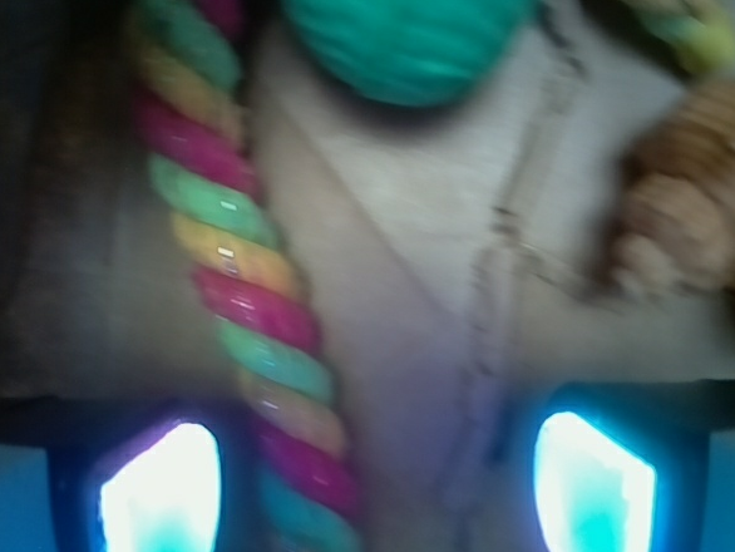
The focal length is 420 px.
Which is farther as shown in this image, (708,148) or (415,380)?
(415,380)

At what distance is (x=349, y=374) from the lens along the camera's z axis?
102mm

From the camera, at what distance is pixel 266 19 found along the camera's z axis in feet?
0.324

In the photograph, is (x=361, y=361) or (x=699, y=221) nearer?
(x=699, y=221)

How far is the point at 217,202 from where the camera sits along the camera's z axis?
0.316 feet

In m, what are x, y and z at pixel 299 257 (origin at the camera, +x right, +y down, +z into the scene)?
(-0.017, -0.004, 0.102)

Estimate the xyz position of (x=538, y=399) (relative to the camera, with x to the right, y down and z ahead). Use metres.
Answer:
(0.041, 0.030, 0.099)

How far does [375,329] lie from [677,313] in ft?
0.237

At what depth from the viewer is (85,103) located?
0.106 m

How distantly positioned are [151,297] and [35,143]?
2.24 inches

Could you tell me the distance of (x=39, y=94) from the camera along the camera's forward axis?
10.7 centimetres

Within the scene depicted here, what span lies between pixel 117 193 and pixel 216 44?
0.155ft

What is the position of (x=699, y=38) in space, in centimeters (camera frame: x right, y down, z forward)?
(7.5, -5.3, 8.5)

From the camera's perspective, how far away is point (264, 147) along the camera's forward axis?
0.101 metres

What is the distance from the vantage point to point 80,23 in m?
0.105

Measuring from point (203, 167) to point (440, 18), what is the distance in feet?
0.197

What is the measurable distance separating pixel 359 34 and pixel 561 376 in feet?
0.287

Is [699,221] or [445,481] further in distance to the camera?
[445,481]

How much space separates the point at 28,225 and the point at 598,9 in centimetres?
16.1

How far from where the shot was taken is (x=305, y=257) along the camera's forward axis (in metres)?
0.102

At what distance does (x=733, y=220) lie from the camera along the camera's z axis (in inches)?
2.77
